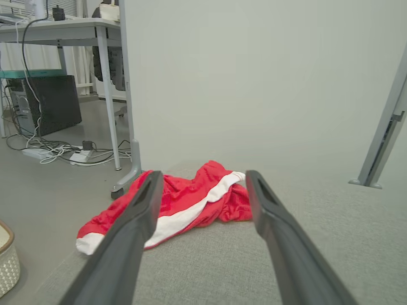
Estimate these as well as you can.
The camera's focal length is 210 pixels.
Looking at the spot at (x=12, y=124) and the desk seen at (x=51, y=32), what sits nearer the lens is the desk seen at (x=51, y=32).
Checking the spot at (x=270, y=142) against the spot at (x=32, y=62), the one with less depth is the spot at (x=270, y=142).
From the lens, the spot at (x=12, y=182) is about 1.098 meters away.
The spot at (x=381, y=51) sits 0.589 meters from the camera.
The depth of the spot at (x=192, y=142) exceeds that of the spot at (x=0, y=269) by 0.364 meters.
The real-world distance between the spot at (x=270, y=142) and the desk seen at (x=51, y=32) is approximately 1.306 meters.
